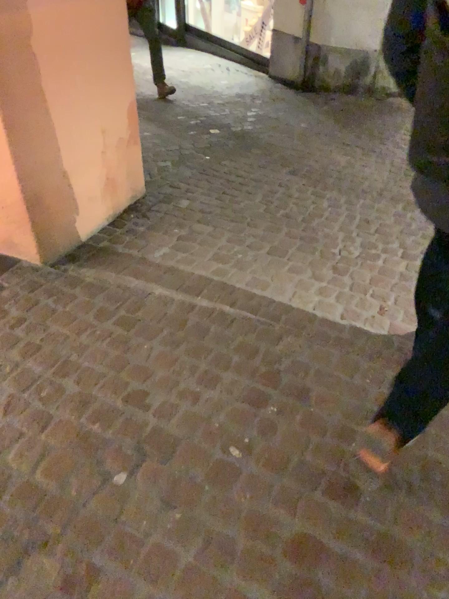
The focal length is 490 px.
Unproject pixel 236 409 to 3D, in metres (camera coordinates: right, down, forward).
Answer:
(0.04, 0.39, 1.67)

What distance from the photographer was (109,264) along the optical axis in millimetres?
2355

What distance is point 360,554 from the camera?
1.29 m

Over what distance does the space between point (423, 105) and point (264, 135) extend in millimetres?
3186

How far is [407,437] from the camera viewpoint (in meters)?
1.29

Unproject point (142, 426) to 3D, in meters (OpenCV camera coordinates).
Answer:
(-0.26, 0.43, 1.59)

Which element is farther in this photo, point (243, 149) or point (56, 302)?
point (243, 149)

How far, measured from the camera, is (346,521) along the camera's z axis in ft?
4.47

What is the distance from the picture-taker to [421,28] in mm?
974

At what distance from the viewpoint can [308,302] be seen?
220 cm

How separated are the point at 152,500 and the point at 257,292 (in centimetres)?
109

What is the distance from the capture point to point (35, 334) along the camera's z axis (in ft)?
6.24

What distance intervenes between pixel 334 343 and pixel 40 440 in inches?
44.8

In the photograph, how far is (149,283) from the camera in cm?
225

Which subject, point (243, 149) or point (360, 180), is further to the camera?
point (243, 149)

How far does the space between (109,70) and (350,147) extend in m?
2.14

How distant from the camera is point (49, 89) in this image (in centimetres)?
203

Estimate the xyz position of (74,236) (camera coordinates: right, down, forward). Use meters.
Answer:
(-0.73, -0.28, 2.44)

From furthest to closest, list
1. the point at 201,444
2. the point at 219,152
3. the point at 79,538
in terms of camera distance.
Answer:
the point at 219,152 → the point at 201,444 → the point at 79,538

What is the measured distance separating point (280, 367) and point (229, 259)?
0.77m

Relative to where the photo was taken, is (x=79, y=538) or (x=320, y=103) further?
(x=320, y=103)

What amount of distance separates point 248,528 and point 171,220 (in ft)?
5.96

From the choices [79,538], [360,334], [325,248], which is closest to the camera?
[79,538]
